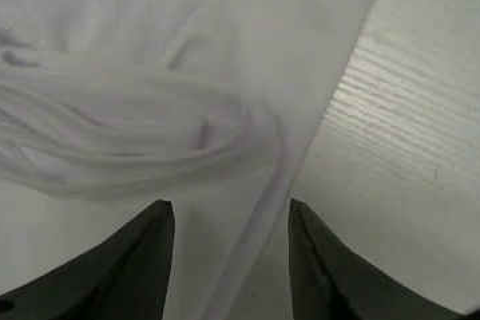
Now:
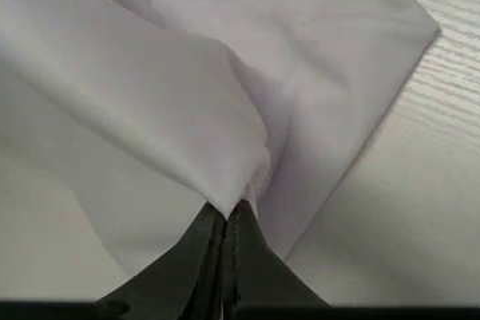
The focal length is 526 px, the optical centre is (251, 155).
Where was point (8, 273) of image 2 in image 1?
out of view
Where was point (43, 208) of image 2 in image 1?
out of view
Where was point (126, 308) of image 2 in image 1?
on the gripper
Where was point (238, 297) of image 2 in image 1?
on the gripper
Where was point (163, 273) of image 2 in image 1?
on the gripper
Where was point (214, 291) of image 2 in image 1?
on the gripper
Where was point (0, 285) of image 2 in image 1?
out of view
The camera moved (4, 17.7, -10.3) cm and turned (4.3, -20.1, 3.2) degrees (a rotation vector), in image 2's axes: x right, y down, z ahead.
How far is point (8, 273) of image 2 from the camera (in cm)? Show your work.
In image 1: out of view, so can't triangulate
Depth ≈ 37.9 cm
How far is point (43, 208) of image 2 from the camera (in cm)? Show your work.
In image 1: out of view, so can't triangulate
Depth ≈ 36.4 cm
